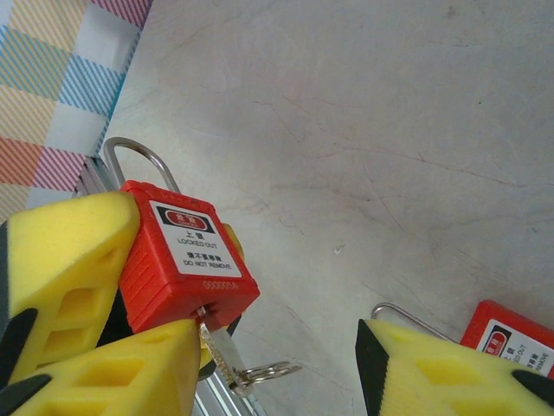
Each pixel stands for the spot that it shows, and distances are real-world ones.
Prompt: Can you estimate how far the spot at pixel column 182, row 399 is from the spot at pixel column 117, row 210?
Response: 5.4 cm.

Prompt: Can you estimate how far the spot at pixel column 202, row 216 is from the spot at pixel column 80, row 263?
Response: 4.3 cm.

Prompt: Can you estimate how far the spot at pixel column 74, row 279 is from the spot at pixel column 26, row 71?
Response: 61.2 cm.

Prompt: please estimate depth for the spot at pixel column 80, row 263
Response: 9.1 cm.

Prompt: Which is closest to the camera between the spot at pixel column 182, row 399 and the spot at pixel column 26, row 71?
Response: The spot at pixel column 182, row 399.

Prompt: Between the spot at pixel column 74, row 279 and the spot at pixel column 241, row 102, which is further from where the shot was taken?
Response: The spot at pixel column 241, row 102.

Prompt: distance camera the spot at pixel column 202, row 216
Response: 12.3 cm.

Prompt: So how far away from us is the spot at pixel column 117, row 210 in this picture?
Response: 9.8 cm.

